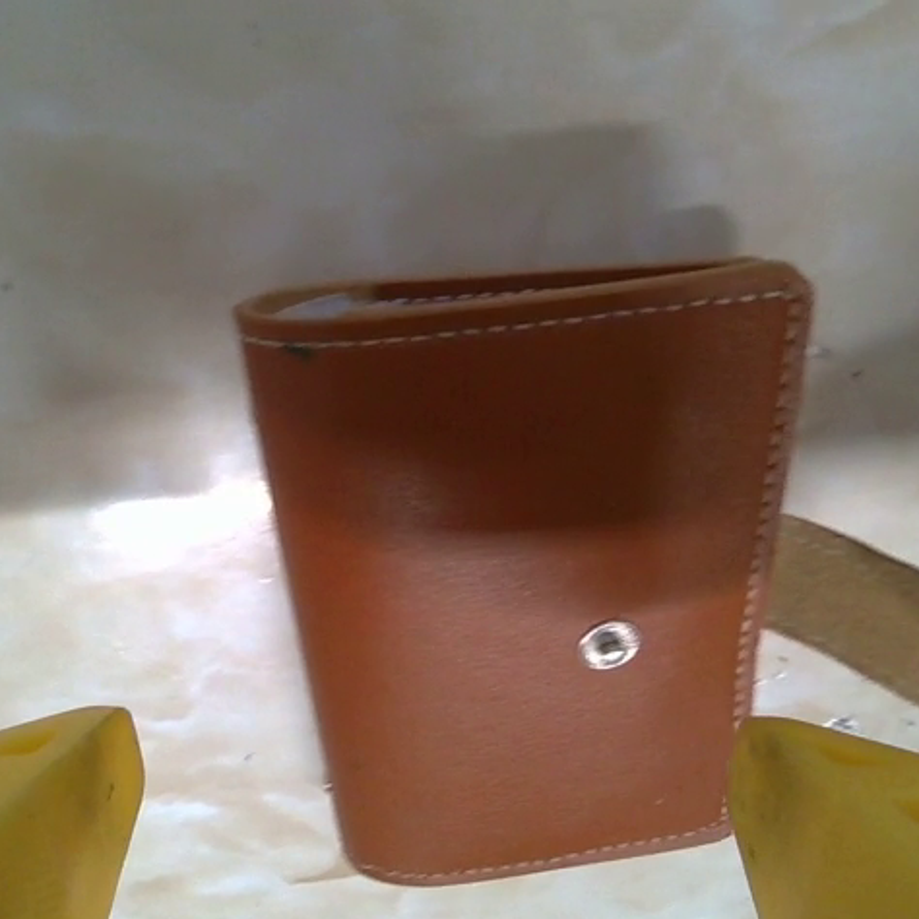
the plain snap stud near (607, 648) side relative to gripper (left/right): right
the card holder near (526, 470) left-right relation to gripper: right
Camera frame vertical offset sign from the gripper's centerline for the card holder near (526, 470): up
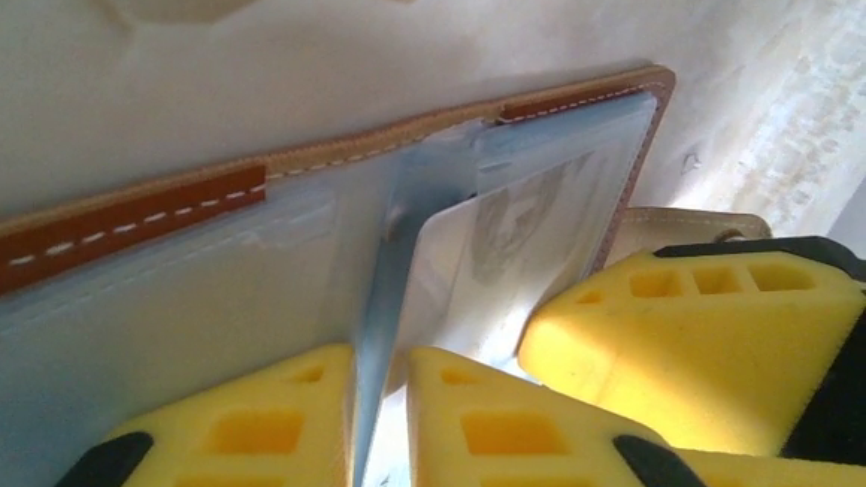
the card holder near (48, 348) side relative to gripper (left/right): left
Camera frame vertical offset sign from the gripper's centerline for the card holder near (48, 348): up
